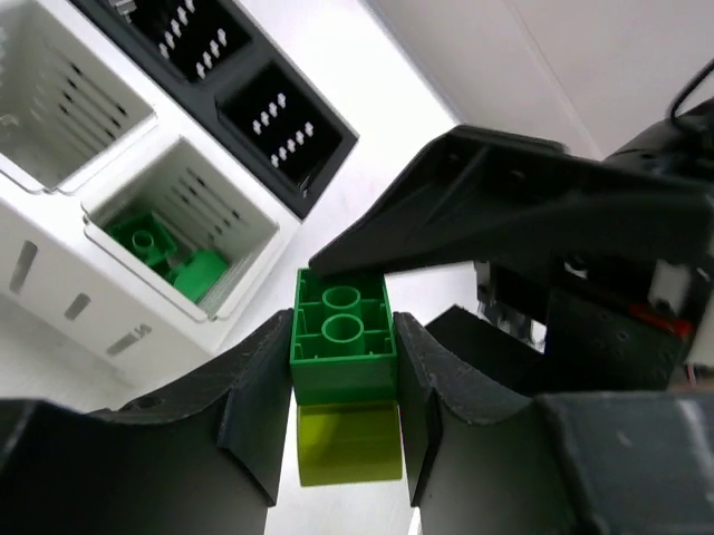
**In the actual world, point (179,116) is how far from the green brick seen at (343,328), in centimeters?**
17.9 cm

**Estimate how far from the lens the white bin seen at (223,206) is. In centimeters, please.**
27.3 cm

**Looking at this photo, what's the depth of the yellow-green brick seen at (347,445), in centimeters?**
12.8 cm

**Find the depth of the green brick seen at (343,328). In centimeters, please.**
13.9 cm

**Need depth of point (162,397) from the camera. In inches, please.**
3.1 in

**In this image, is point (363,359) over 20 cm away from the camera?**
no

